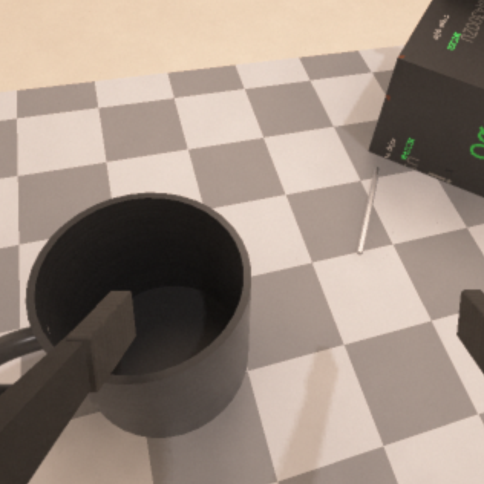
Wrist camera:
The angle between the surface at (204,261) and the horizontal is 90 deg.
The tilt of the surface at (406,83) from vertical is 0 deg.
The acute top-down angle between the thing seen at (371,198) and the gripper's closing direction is 76 deg.
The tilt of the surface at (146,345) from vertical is 90 deg.
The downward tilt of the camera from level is 56 deg.
